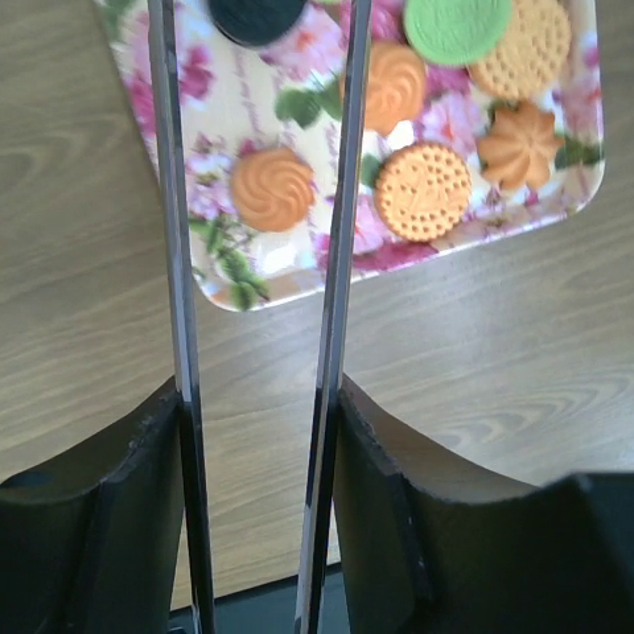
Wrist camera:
**Question:** Is the offset between the orange swirl cookie at (274, 197) and the gripper's pointing line larger than 2 cm? Return a boolean.
**Answer:** True

**Question:** Along the camera's axes, how far is it from the swirly cookie at (396, 85) to the flowered tray at (247, 99) in each of left/right, up/down and forward/back? I need it in cm. Count left and down and forward as positive.
**Answer:** [7.0, 0.2, 1.1]

